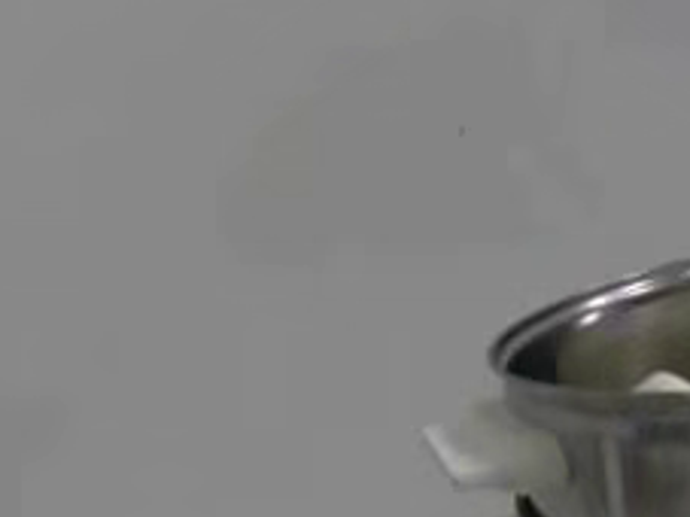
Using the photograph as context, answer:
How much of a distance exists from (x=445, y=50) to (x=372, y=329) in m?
0.198

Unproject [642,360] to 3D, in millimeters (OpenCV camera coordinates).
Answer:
(157, 55, 554)

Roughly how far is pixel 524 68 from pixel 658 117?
99 mm

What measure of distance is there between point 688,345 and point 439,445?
0.205 metres

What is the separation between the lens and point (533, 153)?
28.19 inches

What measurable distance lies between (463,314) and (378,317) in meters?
0.060

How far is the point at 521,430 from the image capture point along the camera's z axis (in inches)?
15.94

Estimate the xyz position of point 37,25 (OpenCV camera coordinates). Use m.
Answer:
(-0.211, -0.159, 0.675)

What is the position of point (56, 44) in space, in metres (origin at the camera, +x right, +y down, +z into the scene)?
(-0.199, -0.147, 0.677)

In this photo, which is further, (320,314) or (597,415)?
(320,314)

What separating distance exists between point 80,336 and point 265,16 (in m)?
0.256

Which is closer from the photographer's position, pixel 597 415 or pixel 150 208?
pixel 597 415

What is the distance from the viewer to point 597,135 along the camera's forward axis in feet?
2.361

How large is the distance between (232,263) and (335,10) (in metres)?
0.186

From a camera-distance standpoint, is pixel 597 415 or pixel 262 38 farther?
pixel 262 38

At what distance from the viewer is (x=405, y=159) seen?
0.707 meters

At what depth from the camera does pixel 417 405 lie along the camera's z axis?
72.3 centimetres

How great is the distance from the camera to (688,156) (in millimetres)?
727

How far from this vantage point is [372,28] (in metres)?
0.698

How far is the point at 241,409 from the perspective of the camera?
709mm

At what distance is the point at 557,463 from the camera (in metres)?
0.379
